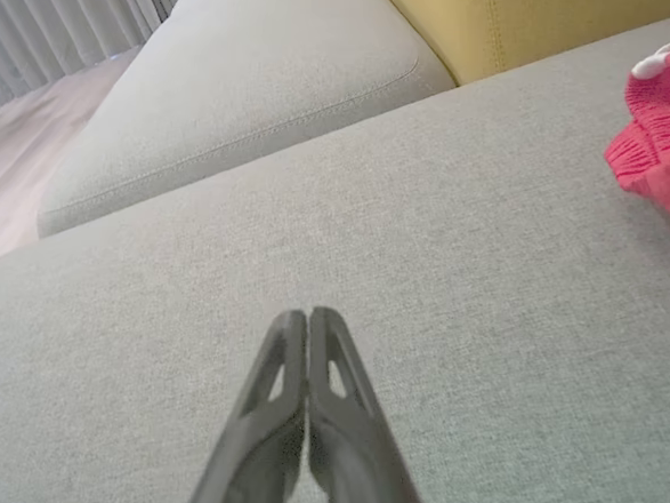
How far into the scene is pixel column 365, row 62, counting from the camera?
approximately 68.1 centimeters

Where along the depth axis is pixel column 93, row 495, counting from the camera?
approximately 23.1 centimeters

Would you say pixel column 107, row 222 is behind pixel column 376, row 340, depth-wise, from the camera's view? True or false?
true

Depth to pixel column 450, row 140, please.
approximately 37.2 centimeters

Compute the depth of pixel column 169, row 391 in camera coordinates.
approximately 26.3 centimeters

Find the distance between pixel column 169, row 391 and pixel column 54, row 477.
approximately 6.4 centimeters

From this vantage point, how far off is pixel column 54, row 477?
approximately 24.6 centimeters

